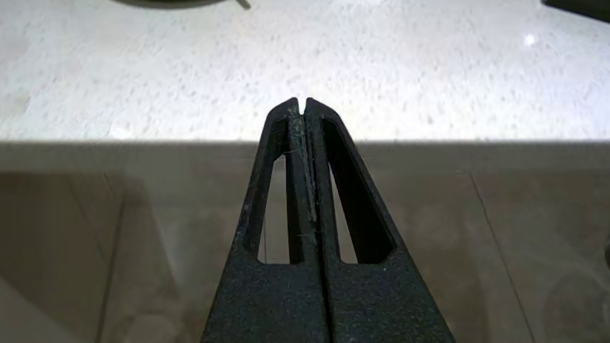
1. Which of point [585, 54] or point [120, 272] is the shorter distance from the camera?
Point [585, 54]
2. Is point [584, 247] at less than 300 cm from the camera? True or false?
True
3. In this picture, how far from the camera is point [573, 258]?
133.1 cm
